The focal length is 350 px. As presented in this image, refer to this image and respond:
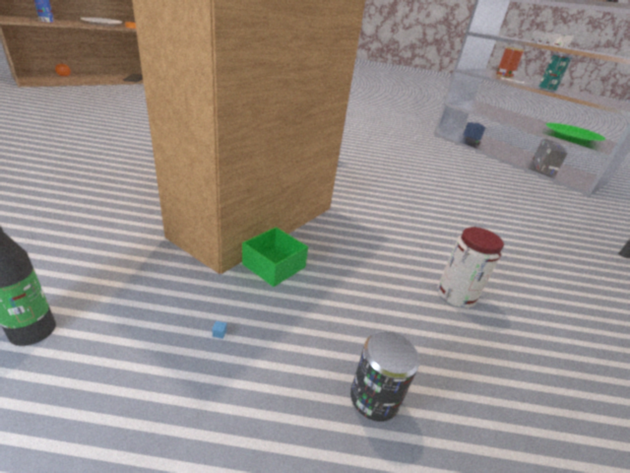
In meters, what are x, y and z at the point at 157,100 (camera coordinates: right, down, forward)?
(-0.269, -0.232, 0.601)

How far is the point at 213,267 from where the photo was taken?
2.331 ft

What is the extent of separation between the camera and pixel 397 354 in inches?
18.12

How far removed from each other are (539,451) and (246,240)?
581 mm

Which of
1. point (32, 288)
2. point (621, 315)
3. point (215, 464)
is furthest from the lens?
point (621, 315)

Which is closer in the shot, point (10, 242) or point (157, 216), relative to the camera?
point (10, 242)

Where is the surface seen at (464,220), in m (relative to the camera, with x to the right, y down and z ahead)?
(0.434, -0.047, 1.028)

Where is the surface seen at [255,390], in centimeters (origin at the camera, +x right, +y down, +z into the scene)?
(-8.6, 22.3, 51.2)

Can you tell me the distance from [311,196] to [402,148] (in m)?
0.780

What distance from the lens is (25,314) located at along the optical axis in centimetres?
49.9

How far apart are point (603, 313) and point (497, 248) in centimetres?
34.4

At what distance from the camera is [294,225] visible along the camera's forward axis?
86.3cm

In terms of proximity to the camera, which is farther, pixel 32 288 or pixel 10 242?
pixel 32 288

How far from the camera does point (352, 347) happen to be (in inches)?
23.55

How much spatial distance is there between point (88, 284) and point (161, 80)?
15.07 inches

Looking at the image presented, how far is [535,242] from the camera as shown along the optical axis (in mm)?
971

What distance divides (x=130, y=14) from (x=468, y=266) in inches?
82.27

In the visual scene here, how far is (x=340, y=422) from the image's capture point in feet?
1.604

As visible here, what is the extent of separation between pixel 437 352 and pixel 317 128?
0.505 metres

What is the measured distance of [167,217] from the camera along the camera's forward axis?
2.424 ft

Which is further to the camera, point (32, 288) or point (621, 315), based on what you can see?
point (621, 315)

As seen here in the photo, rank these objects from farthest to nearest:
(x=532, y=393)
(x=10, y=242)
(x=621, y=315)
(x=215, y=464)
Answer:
1. (x=621, y=315)
2. (x=532, y=393)
3. (x=10, y=242)
4. (x=215, y=464)

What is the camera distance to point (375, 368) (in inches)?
17.42
